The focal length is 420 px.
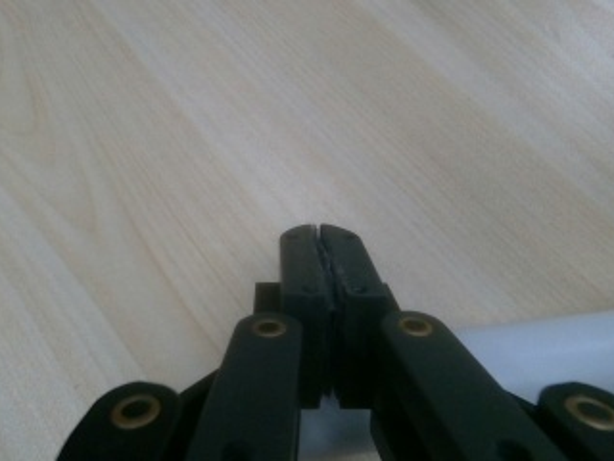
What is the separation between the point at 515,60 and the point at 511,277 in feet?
0.28

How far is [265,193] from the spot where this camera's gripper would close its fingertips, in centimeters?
3.4

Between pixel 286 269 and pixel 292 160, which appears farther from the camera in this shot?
pixel 292 160

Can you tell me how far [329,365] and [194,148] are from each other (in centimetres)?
9.2

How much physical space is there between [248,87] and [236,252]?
0.06 metres

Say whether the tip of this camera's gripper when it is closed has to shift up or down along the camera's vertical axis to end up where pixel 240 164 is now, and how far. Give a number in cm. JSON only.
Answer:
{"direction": "up", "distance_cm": 2.9}

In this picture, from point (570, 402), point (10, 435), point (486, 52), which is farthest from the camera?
point (486, 52)

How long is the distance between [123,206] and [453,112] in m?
0.12

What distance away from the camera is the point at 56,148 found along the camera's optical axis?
138 mm

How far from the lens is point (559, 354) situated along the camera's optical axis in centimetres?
9.2

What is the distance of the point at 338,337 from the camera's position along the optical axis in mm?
79

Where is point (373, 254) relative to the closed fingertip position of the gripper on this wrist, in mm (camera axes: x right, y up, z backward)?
(20, -1, -19)

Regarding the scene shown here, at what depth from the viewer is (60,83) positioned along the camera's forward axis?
148 millimetres

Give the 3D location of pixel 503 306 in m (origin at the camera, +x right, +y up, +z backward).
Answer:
(0.058, -0.023, -0.128)

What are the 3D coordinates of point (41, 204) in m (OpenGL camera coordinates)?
(-0.087, 0.009, -0.131)

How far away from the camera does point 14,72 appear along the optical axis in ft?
0.49

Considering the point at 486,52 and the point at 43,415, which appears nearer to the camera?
the point at 43,415

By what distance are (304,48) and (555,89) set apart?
9.4cm

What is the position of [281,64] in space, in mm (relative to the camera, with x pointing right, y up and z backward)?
(-10, 62, -156)

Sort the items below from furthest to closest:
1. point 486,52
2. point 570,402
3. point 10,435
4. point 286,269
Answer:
point 486,52
point 10,435
point 286,269
point 570,402

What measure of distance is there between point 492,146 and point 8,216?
0.16 m

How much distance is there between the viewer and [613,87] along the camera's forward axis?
0.16 meters

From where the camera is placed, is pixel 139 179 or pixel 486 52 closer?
pixel 139 179

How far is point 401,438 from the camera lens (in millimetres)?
65

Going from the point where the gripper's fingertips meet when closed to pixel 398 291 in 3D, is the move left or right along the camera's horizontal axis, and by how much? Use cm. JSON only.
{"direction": "right", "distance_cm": 2.6}

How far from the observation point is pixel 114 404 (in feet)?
0.18

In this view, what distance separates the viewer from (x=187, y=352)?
0.12 meters
